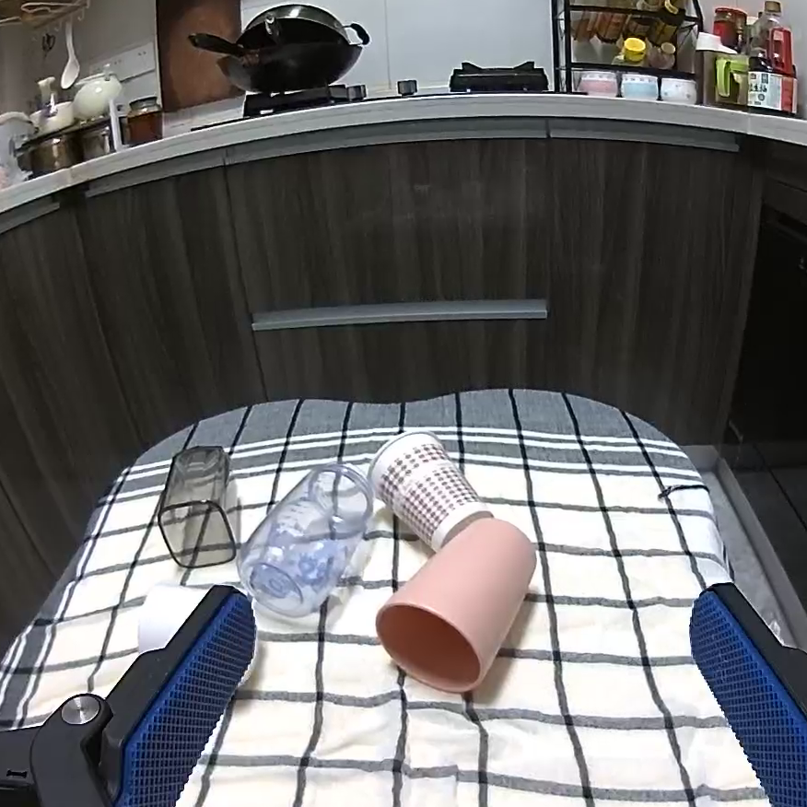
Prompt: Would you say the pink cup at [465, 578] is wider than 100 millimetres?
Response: nope

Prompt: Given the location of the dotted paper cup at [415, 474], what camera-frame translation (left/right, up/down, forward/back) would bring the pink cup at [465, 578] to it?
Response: left 40 millimetres, up 54 millimetres, forward 104 millimetres

